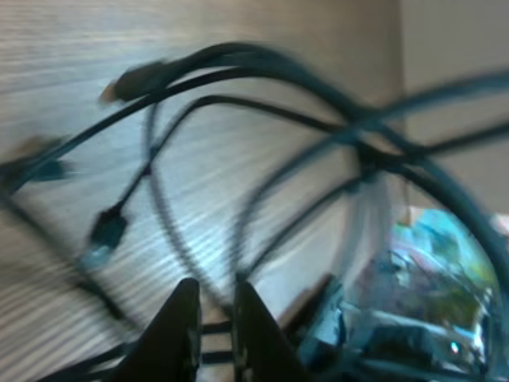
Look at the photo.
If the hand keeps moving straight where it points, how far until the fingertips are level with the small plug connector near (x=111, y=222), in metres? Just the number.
0.176
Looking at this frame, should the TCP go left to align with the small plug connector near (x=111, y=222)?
yes
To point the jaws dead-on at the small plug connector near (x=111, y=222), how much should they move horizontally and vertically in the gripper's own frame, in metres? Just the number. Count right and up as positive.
(-0.079, -0.104)
